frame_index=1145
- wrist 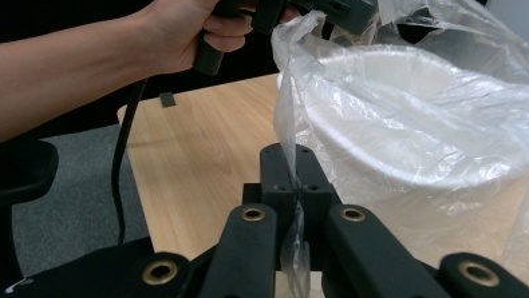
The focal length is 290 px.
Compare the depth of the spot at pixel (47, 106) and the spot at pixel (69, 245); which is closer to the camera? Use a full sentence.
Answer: Measured from the camera, the closer of the spot at pixel (47, 106) and the spot at pixel (69, 245) is the spot at pixel (47, 106).
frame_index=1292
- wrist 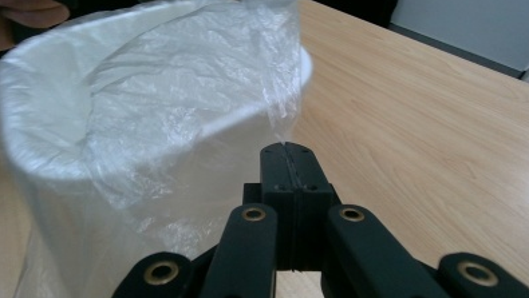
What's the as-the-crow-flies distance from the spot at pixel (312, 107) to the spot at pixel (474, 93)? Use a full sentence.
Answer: A string stretched from the spot at pixel (312, 107) to the spot at pixel (474, 93) would measure 0.214 m.
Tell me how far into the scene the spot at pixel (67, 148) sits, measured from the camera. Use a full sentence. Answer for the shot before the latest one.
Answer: In camera coordinates, the spot at pixel (67, 148) has a depth of 1.337 m.
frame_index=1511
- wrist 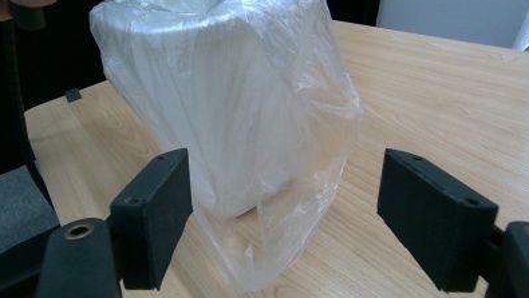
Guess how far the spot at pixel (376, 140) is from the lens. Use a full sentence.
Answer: In this image, the depth of the spot at pixel (376, 140) is roughly 0.301 m.
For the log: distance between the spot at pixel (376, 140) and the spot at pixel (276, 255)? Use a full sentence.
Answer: The direct distance between the spot at pixel (376, 140) and the spot at pixel (276, 255) works out to 0.165 m.
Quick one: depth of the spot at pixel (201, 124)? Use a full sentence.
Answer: Judging by eye, the spot at pixel (201, 124) is 0.166 m from the camera.
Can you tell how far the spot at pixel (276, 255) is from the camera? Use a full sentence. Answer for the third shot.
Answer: The spot at pixel (276, 255) is at a depth of 0.210 m.
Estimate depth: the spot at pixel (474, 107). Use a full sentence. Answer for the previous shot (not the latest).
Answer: The z-distance from the camera to the spot at pixel (474, 107) is 0.357 m.
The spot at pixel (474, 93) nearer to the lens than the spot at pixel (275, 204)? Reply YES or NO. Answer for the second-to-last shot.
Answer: NO
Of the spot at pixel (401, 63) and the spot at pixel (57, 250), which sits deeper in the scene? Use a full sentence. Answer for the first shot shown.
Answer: Comparing how far the spot at pixel (401, 63) and the spot at pixel (57, 250) are from the camera, the farther is the spot at pixel (57, 250).
